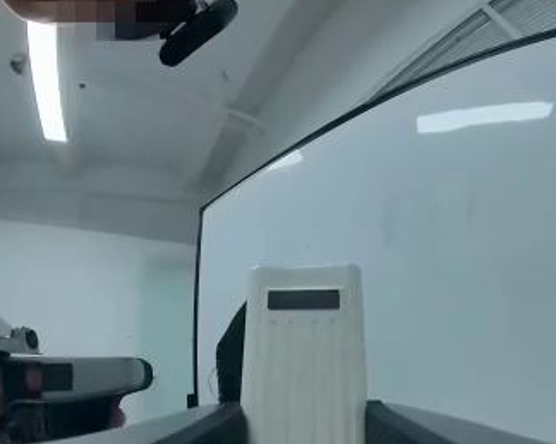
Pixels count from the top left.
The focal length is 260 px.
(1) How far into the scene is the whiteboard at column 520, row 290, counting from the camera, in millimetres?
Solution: 234
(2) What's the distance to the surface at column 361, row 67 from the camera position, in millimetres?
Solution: 1415
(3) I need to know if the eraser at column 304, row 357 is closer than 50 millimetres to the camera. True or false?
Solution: false
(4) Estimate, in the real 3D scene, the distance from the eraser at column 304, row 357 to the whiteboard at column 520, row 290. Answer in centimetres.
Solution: 31.5
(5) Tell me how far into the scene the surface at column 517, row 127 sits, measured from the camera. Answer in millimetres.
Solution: 299
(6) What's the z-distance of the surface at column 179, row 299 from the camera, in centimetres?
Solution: 264.9
